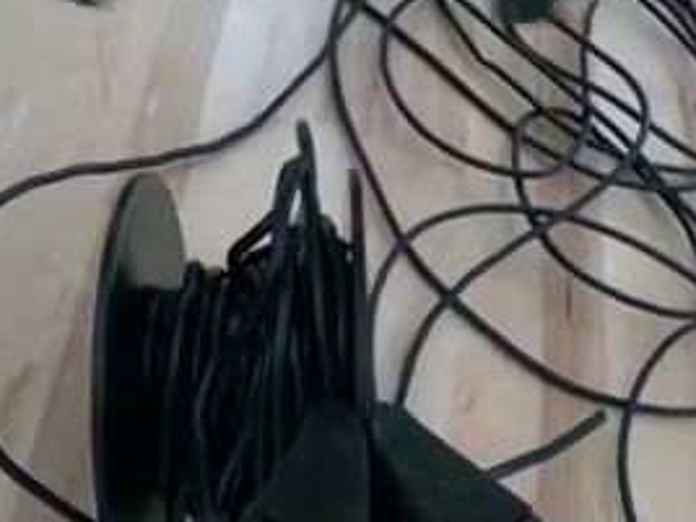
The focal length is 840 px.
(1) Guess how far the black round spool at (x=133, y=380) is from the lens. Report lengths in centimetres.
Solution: 12.2 cm
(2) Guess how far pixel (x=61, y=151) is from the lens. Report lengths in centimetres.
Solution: 18.4 cm
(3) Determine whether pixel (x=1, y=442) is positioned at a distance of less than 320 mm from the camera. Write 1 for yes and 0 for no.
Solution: 1
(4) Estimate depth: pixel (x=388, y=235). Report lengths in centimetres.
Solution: 21.1 cm
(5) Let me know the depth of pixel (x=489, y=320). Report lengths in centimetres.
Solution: 21.1 cm
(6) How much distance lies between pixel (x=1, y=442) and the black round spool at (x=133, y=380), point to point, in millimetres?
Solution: 46 mm
